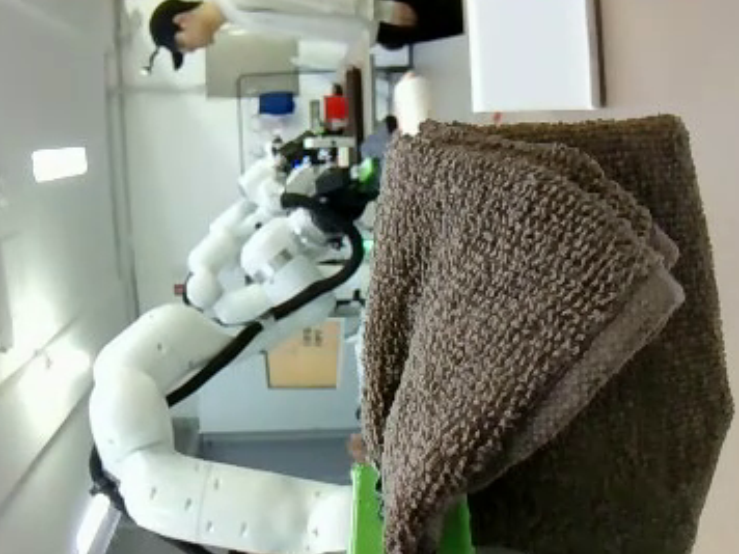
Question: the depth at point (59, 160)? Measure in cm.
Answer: around 405.7 centimetres

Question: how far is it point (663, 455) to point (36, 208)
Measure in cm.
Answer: around 400.7 centimetres

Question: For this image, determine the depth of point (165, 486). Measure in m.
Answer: around 0.910 metres

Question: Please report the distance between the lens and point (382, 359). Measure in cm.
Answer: around 13.9 centimetres

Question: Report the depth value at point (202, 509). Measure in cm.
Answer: around 90.4 centimetres

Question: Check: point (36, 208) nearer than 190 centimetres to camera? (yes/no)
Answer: no

